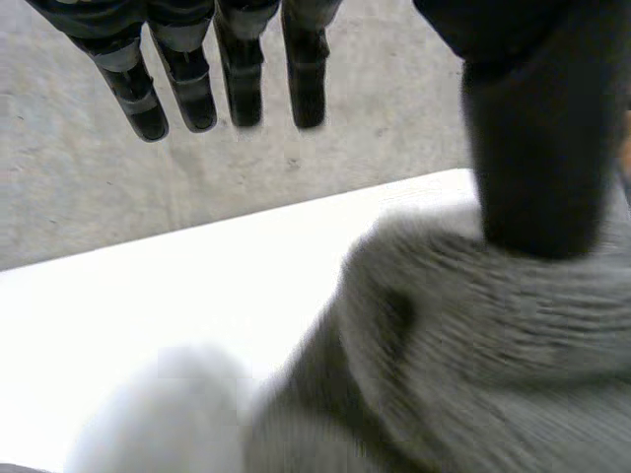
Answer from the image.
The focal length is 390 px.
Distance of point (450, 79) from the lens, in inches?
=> 33 in
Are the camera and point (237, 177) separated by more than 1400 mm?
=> no
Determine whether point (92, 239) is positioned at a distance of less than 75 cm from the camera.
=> yes
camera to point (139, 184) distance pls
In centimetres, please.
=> 55 cm
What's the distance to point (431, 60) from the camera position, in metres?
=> 0.79 m
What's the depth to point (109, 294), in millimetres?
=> 432 mm
